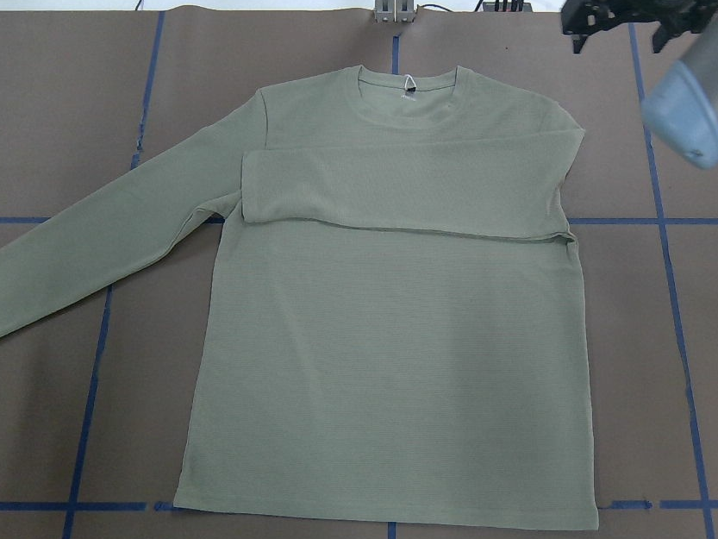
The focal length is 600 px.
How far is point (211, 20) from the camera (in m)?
1.028
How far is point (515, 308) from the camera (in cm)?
85.2
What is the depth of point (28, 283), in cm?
85.6
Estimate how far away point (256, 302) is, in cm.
85.2
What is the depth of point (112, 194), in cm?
90.1
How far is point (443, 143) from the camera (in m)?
0.943
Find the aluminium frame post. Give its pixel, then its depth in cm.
(394, 3), 98.9 cm
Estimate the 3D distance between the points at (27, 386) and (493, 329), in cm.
63.3
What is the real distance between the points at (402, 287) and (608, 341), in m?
0.296
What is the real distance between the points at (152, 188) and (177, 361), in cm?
27.7
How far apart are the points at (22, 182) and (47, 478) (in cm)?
45.1
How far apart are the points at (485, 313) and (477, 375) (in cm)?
9.1
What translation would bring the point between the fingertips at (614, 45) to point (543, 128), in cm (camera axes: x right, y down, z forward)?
-2.4, 2.4, 25.9
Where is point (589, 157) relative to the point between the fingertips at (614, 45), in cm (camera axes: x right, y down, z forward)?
4.6, 7.0, 25.4
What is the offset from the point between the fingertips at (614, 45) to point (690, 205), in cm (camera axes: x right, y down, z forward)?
19.2, 15.0, 22.6
